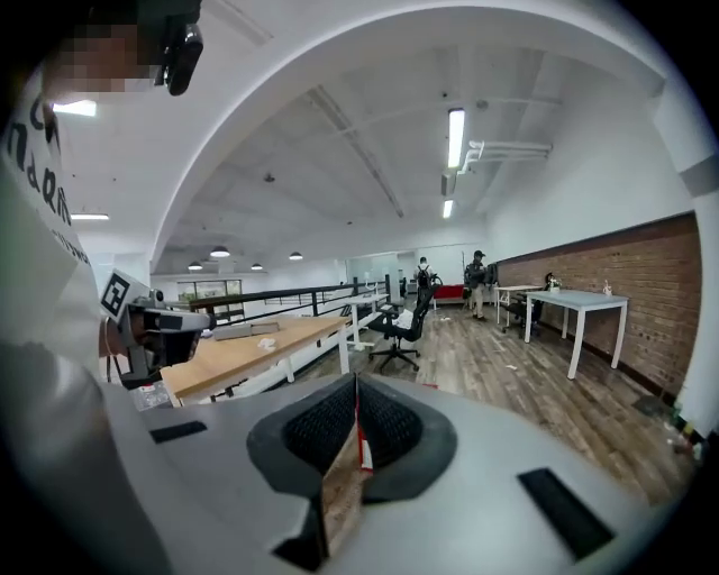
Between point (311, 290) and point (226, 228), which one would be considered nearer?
point (311, 290)

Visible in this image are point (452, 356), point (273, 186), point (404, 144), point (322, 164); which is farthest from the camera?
point (273, 186)

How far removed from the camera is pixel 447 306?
5356 mm

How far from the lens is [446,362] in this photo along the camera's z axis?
184.8 centimetres

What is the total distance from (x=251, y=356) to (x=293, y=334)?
1.133 ft

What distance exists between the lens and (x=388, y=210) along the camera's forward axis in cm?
531.9

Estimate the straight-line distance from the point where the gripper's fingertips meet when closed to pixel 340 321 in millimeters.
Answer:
1227

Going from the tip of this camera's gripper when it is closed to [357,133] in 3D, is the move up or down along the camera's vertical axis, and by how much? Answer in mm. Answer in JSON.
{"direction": "up", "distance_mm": 2432}

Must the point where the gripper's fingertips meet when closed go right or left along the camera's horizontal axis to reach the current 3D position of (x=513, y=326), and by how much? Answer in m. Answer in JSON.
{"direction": "right", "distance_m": 2.999}

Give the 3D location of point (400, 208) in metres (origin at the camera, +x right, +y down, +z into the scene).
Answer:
(1.331, -2.578, 5.052)

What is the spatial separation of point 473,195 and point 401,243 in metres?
2.740

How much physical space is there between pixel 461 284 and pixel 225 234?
770.1 centimetres

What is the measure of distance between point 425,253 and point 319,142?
4593mm

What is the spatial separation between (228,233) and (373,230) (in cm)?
509.4

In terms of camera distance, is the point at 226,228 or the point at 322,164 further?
the point at 226,228

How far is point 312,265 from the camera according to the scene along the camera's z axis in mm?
5769

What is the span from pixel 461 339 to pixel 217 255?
569.0 cm

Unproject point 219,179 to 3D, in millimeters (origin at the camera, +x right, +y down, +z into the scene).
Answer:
(-2843, -2245, 2523)

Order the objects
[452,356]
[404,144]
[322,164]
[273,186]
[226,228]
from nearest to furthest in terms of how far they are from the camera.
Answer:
[452,356], [404,144], [322,164], [273,186], [226,228]

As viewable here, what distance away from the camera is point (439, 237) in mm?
5289

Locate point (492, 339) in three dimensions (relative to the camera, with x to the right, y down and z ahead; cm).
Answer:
(211.7, 80.7, 222.3)

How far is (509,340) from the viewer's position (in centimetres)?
203.9

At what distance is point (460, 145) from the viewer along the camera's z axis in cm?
171.7

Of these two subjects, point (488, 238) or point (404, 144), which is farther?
point (488, 238)

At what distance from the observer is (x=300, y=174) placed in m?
3.107

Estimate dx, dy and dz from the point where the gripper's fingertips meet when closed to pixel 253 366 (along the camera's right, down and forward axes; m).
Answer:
(-0.429, 0.269, 0.494)

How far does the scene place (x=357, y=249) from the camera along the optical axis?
618.8 centimetres
